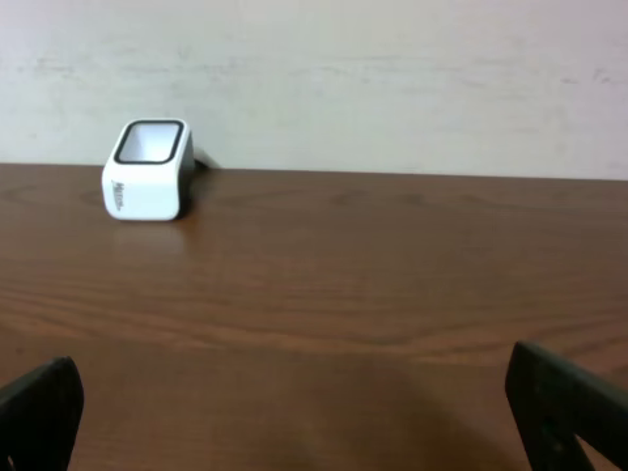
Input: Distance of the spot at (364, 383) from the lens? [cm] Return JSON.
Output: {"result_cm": 29.8}
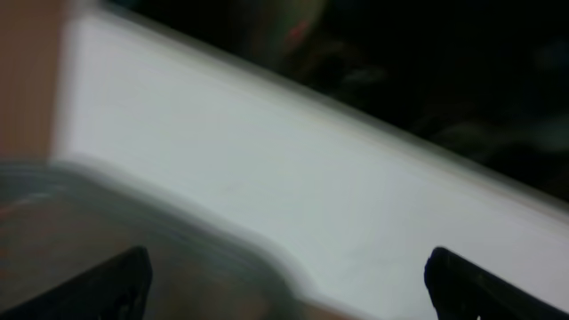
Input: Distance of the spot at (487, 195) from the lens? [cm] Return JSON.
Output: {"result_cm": 49.5}
